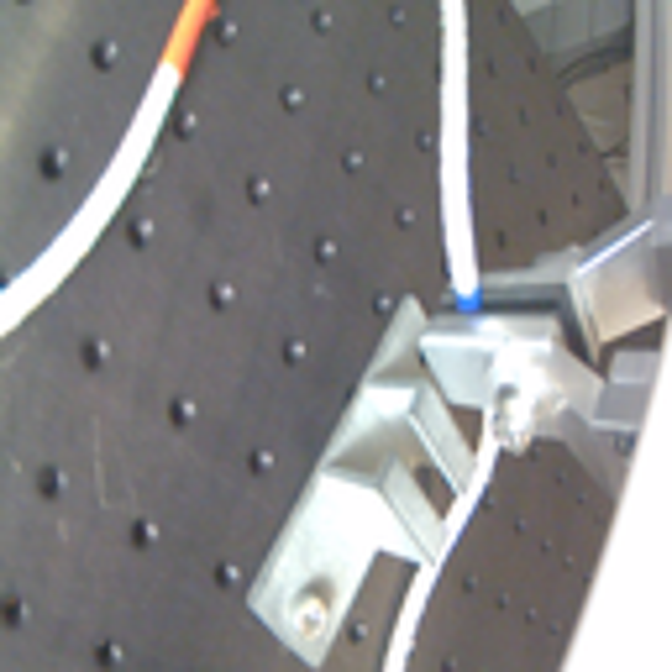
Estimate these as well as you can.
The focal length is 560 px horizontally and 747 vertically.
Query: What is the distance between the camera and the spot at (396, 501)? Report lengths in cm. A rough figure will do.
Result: From where the picture was taken, the spot at (396, 501) is about 14 centimetres away.
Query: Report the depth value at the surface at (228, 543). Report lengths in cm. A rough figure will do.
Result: The camera sees the surface at (228, 543) at a depth of 14 centimetres.
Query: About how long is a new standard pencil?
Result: About 19 cm
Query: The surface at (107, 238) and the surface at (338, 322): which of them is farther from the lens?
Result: Comparing the surface at (107, 238) with the surface at (338, 322), the object at greater depth is the surface at (338, 322).
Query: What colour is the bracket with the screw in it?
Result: Silvery grey
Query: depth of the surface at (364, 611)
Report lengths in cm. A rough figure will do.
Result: From the lens, the surface at (364, 611) is about 17 centimetres away.
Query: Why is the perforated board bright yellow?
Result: It isn't; it's dark grey-brown.
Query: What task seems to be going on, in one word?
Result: Routing
